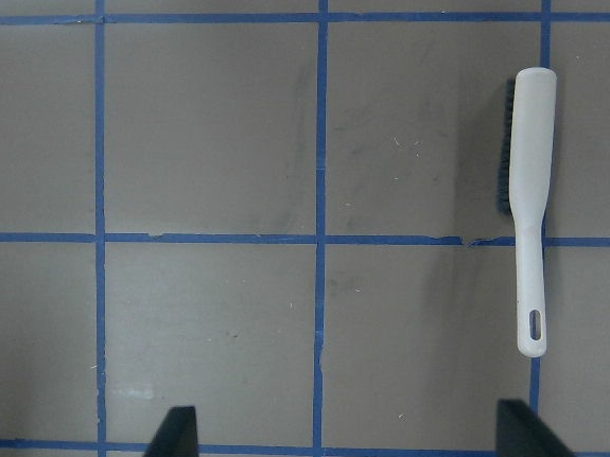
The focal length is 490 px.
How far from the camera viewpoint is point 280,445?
550 mm

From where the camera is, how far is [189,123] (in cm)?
53.8

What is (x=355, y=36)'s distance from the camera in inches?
20.77

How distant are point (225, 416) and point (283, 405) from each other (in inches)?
2.64

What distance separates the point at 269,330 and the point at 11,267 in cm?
29.9

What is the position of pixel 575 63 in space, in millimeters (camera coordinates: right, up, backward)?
(285, 175, -521)

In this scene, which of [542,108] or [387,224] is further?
[387,224]

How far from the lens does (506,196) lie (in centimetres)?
52.9

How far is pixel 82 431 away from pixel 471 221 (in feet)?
1.628

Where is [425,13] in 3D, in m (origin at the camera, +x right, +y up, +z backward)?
(0.128, 0.228, -0.524)

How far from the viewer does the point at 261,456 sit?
0.551m

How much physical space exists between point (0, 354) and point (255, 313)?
0.295 meters

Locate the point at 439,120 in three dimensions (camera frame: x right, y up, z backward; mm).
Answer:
(144, 116, -529)

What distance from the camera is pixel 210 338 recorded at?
0.547 m

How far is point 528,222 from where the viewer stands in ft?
1.566

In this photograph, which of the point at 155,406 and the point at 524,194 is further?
the point at 155,406

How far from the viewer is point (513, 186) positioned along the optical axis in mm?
482

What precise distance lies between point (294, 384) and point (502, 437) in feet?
1.404

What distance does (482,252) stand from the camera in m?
0.534

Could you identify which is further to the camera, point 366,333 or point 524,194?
point 366,333

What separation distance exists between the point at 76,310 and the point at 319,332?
27.3 centimetres
